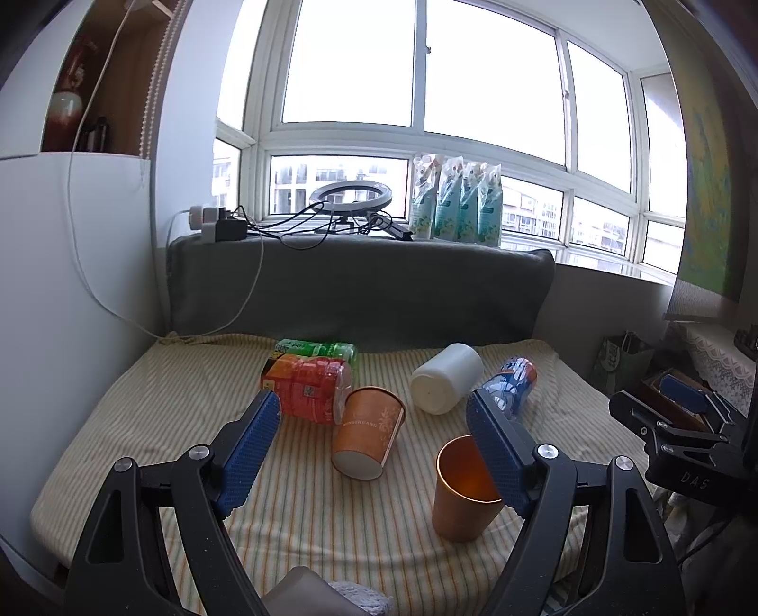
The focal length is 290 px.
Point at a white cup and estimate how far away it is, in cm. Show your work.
Pixel: (454, 371)
Edges: (431, 358), (460, 399)
Size in the image = √((460 - 431)² + (399 - 358)²) = 50 px
Real size ≈ 6.5 cm
Distance = focal length · real size / size in the image = 290 · 6.5 / 50 = 37.7 cm
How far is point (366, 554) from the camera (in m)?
0.182
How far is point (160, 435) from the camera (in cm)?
26.9
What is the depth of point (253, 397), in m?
0.375
